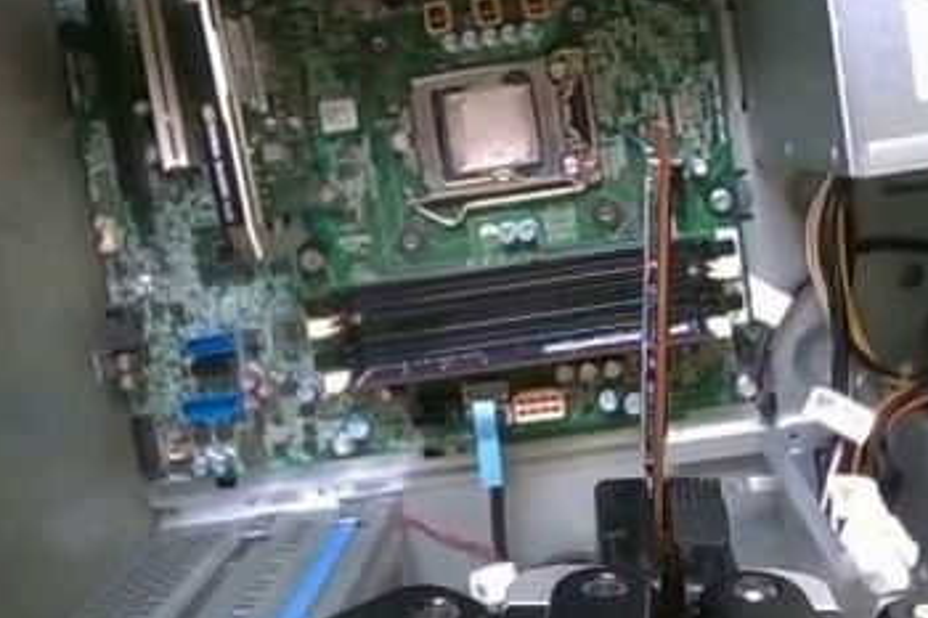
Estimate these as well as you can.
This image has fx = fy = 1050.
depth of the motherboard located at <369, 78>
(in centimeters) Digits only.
39.5
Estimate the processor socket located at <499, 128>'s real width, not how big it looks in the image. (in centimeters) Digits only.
6.8
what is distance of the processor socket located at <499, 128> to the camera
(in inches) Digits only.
15.4
